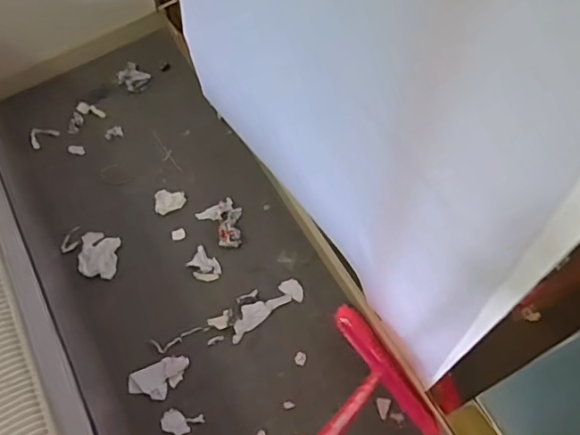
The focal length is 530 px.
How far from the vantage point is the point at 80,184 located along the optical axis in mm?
1526

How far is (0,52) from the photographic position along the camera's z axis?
5.261 feet

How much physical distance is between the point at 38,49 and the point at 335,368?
4.307ft

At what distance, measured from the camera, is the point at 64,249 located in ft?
4.692

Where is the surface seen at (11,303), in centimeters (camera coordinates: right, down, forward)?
(-48.2, 14.9, 91.8)

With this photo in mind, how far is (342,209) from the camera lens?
0.986 metres

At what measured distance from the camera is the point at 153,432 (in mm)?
1184

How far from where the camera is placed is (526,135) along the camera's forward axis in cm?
45.0

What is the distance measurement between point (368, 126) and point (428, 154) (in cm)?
12.4

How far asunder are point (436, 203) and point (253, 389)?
78.2cm

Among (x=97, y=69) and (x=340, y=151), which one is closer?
(x=340, y=151)

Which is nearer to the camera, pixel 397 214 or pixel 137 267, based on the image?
pixel 397 214

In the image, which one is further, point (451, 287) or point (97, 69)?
point (97, 69)

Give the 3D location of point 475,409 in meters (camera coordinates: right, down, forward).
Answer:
(0.383, 0.398, 1.100)

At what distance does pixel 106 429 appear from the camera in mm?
1034

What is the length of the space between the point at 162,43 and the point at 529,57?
1527 millimetres

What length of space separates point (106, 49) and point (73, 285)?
31.94 inches

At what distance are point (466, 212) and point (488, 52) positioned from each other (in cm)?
18.9

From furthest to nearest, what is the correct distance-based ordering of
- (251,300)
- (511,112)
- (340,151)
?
1. (251,300)
2. (340,151)
3. (511,112)

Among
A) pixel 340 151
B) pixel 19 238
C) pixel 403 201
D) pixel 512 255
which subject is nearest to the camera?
pixel 512 255

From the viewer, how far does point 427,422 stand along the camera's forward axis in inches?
44.11

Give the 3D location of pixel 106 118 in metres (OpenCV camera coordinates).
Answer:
(-0.565, -0.306, 1.636)

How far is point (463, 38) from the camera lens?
18.40 inches
